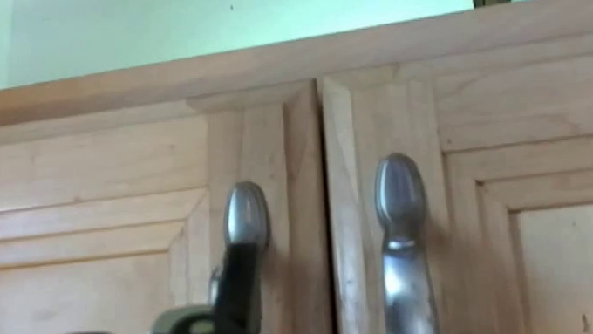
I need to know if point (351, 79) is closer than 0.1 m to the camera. No
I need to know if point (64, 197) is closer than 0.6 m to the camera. Yes
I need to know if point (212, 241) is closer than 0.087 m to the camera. No
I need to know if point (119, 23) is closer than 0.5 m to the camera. No
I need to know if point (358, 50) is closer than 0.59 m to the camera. Yes
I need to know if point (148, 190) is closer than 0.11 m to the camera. No
